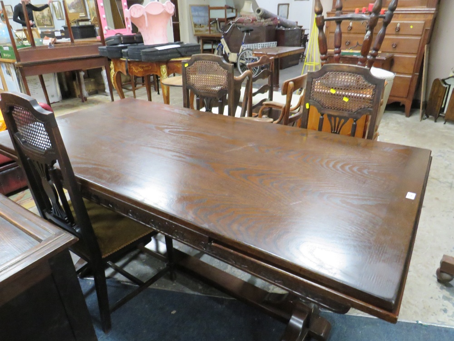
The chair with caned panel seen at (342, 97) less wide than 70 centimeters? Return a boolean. true
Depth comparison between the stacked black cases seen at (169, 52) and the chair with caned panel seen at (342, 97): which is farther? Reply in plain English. Looking at the stacked black cases seen at (169, 52) and the chair with caned panel seen at (342, 97), the one further back is the stacked black cases.
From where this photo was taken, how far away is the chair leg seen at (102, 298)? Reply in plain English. The distance from the camera to the chair leg seen at (102, 298) is 247 centimeters.
